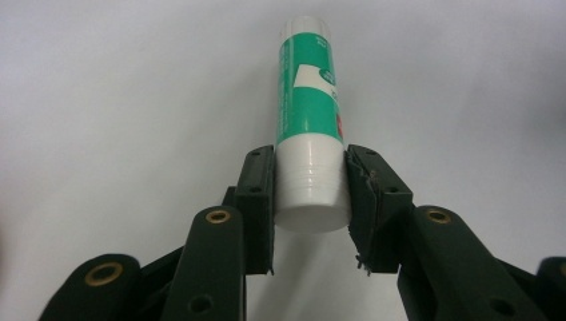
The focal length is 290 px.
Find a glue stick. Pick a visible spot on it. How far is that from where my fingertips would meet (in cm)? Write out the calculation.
Where the fingertips would meet: at (307, 180), depth ≈ 11.4 cm
Glue stick: at (311, 183), depth ≈ 7.9 cm
Ahead = object depth − fingertip depth = 7.9 − 11.4 = -3.5 cm
Right of the fingertips ≈ -0.2 cm
Down from the fingertips ≈ -0.1 cm
Distance = √(ahead² + right² + down²) = √((-3.5)² + (-0.2)² + (-0.1)²) = 3.5 cm
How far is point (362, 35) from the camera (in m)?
0.206
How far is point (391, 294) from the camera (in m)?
0.120
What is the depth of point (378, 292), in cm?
12.1
